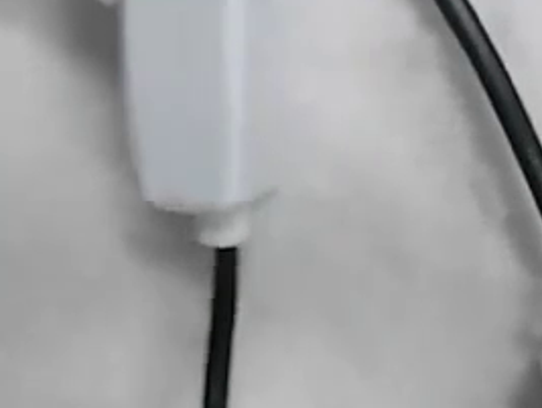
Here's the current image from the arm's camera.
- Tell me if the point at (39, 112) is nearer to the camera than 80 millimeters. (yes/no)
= No.
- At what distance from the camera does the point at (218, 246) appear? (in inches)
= 6.3
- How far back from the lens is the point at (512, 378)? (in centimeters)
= 16.5
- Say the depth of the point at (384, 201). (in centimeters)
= 15.7
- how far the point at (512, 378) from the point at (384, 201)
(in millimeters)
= 42
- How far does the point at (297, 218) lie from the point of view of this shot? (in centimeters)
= 15.9
